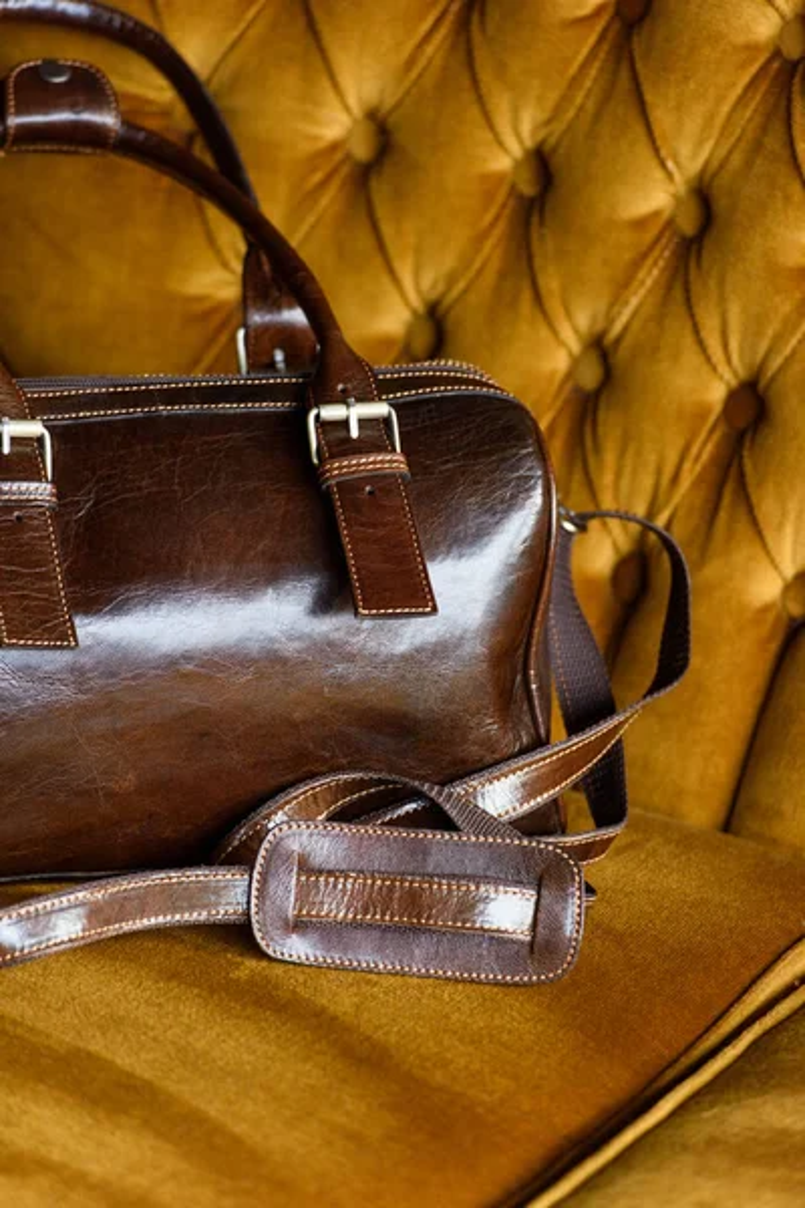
est. length of the metal buckle at (351,421):
4.1 centimeters.
